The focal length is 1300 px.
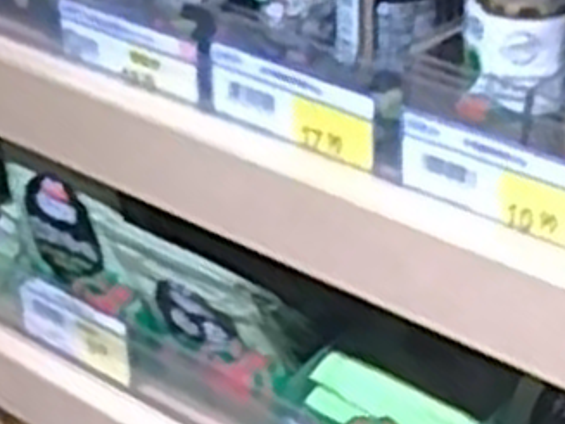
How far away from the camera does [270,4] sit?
48.9cm

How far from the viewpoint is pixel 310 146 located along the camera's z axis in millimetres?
479

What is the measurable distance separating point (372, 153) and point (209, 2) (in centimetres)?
9.9

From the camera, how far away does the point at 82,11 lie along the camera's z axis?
54.8 cm

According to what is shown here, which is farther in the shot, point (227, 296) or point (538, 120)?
point (227, 296)

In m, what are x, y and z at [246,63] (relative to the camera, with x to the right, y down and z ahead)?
(-0.013, -0.055, 0.485)

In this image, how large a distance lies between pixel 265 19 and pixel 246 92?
0.03 meters

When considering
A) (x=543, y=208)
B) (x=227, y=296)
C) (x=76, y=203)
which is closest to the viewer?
(x=543, y=208)

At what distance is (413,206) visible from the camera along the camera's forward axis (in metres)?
0.45

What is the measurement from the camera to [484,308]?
0.44 metres

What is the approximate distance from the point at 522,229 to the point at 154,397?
26.6 centimetres

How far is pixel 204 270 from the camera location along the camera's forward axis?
1.810 ft

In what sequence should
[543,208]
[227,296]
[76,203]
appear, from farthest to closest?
[76,203], [227,296], [543,208]

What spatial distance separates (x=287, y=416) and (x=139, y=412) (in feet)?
0.36

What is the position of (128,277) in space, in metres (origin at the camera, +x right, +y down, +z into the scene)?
(-0.070, 0.030, 0.610)

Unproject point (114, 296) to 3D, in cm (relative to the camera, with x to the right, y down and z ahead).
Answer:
(-7.8, 4.0, 62.3)

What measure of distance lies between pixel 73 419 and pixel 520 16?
15.01 inches

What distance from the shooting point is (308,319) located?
57.6 cm

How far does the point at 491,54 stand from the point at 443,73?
0.02 meters

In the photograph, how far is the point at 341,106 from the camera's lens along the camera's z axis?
465 millimetres

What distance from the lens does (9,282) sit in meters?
0.70

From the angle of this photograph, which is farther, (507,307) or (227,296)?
(227,296)
